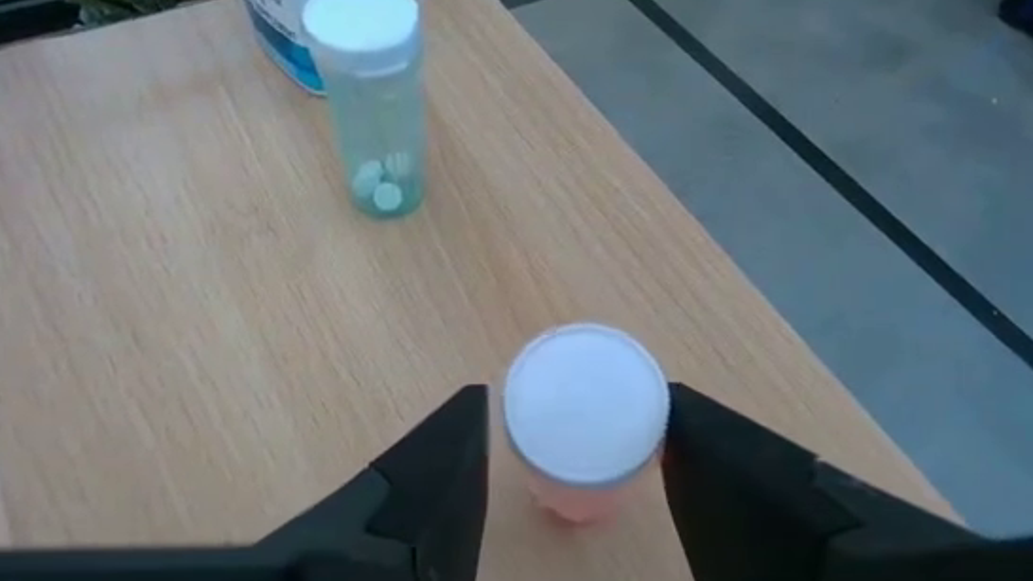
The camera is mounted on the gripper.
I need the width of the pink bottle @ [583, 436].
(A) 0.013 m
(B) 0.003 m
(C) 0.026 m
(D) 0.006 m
(C)
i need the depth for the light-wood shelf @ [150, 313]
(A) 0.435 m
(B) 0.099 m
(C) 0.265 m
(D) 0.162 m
(D)
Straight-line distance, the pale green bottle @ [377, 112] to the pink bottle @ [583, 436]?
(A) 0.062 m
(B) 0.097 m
(B)
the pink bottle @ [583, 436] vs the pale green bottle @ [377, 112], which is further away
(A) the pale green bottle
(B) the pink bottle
(A)
